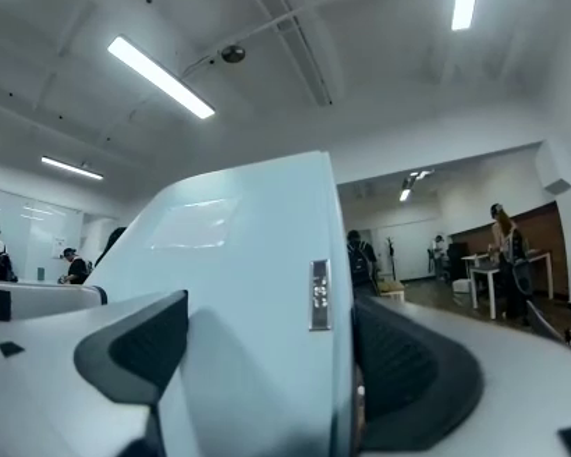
### Would you say pixel (82, 192) is behind pixel (276, 146), depth-wise, from the camera's view? Yes or no?
yes

### What is the distance between pixel (376, 123) and pixel (364, 102), measured point to point, in feet?
around 1.3 ft

### Which lies at a shorter distance from the camera: pixel (185, 145) or pixel (128, 31)?
pixel (128, 31)

### distance from camera to pixel (329, 87), in feet?
around 8.3 ft

### Depth to pixel (364, 102), please. Answer in feet.
around 8.7 ft

### What's the depth of pixel (376, 123) in this frame, in feet?
around 8.5 ft

### Length of the straight line joining pixel (128, 31) and pixel (276, 146), in feet?
around 8.5 ft

